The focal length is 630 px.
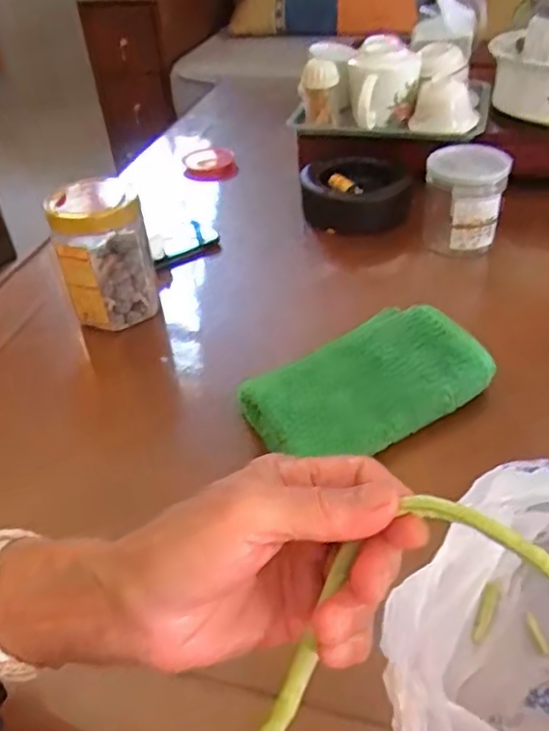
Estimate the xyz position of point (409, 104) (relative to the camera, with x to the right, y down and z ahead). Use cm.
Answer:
(17.4, -33.7, 80.8)

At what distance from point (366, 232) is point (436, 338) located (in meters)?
0.287

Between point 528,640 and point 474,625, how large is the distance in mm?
31

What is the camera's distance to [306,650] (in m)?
0.237

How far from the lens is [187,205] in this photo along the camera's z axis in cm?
104.6

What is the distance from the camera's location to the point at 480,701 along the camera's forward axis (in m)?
0.349

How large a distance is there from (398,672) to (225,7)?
7.560 ft

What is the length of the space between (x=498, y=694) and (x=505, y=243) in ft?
2.063

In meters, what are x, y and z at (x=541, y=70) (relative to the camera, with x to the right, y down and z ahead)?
(0.329, -0.363, 0.768)

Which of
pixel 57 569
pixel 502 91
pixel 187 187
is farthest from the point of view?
pixel 187 187

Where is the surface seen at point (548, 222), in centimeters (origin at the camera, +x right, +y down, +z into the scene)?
(35.1, -18.4, 80.5)

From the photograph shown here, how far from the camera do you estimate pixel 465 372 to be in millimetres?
505

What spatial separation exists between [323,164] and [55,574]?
0.700 m

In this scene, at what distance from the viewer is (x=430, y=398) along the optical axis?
19.36 inches

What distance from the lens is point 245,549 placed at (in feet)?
0.751

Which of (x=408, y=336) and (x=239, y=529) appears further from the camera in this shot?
(x=408, y=336)

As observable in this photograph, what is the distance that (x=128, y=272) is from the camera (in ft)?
1.986

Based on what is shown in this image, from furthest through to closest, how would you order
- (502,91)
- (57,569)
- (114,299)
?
(502,91)
(114,299)
(57,569)

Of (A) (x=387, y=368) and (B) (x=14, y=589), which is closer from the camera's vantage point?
(B) (x=14, y=589)

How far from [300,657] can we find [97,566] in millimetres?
83

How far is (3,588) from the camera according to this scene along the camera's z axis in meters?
0.264

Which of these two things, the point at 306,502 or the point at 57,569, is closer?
the point at 306,502

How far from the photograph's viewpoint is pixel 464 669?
1.173 feet
